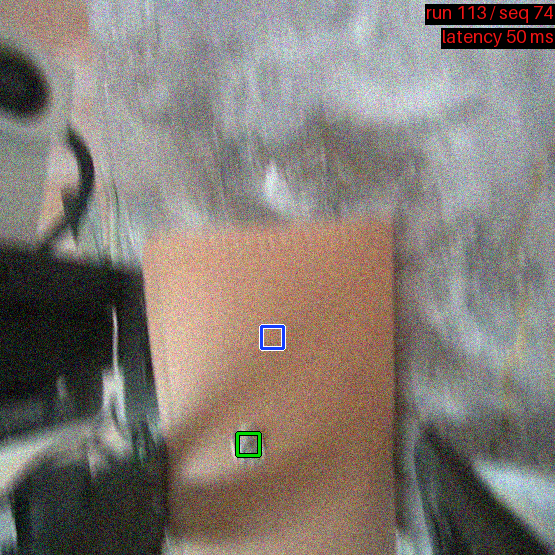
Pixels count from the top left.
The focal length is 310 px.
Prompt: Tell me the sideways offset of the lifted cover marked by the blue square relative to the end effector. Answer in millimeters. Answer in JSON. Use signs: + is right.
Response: {"right_mm": -5}

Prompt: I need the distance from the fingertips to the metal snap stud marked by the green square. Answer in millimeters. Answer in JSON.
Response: {"estimate_mm": 19}

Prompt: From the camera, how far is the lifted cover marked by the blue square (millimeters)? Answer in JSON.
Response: {"estimate_mm": 80}

